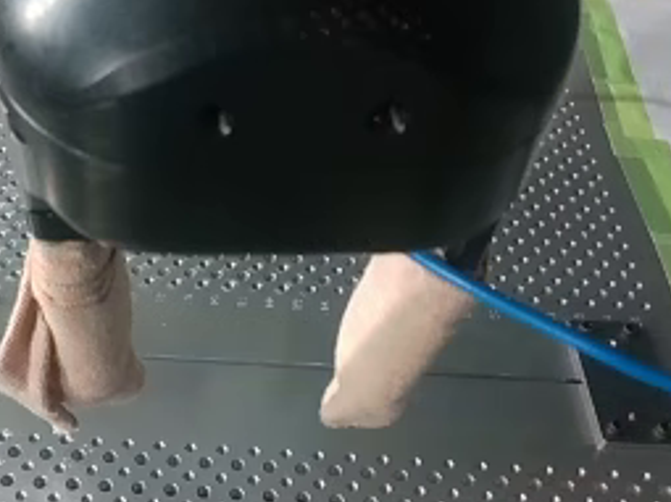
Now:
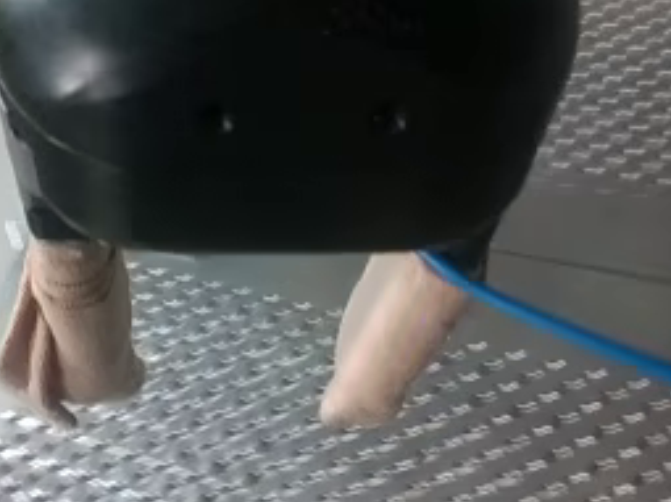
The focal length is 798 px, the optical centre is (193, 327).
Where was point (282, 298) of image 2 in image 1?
out of view
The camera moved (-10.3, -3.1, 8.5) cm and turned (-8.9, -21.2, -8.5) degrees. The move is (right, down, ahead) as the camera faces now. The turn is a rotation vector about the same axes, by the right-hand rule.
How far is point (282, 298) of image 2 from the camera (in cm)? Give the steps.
In image 1: out of view, so can't triangulate
Estimated depth ≈ 48.5 cm
